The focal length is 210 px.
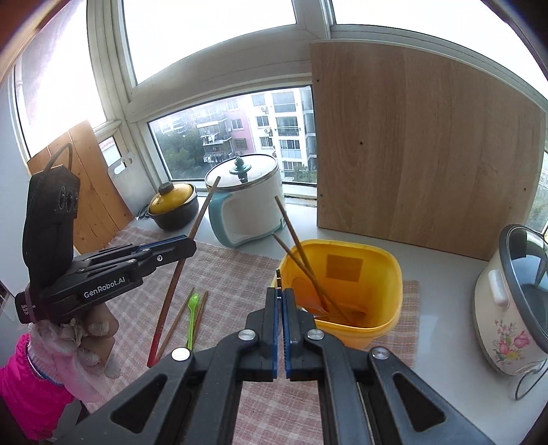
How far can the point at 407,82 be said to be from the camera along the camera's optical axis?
0.235 m

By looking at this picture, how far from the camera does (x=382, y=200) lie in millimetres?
390

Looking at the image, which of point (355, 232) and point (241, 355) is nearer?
point (241, 355)

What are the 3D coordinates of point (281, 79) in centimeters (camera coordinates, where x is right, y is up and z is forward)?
(1.4, 35.2, 37.1)

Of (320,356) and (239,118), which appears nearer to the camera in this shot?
(320,356)

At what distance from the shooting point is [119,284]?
11.3 cm

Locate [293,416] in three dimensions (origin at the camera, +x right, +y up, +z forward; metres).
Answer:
(0.026, -0.254, 0.220)

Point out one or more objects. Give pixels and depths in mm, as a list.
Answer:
- yellow tub (383, 274): 247 mm
- green plastic spoon (192, 318): 358 mm

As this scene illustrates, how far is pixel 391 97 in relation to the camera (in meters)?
0.267

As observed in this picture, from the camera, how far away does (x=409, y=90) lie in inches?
9.51

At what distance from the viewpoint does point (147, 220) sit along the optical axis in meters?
0.660

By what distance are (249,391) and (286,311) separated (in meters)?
0.254

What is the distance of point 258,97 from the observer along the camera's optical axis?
46.0cm

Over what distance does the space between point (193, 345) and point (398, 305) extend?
33.2cm

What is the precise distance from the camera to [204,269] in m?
0.451

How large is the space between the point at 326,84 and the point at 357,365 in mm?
413

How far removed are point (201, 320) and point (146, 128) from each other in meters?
0.735

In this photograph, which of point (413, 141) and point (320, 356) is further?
point (413, 141)
